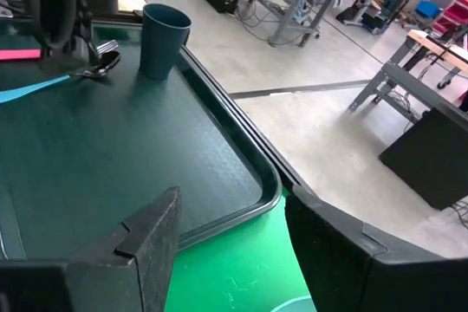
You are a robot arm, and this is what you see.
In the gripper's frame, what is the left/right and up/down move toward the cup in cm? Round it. 9cm to the left, 9cm up
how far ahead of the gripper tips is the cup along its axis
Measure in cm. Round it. ~39cm
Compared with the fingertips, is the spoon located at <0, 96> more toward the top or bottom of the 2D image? Top
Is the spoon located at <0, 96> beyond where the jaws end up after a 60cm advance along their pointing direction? No
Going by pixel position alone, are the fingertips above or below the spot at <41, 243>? Above
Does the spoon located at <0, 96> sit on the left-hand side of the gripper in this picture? Yes
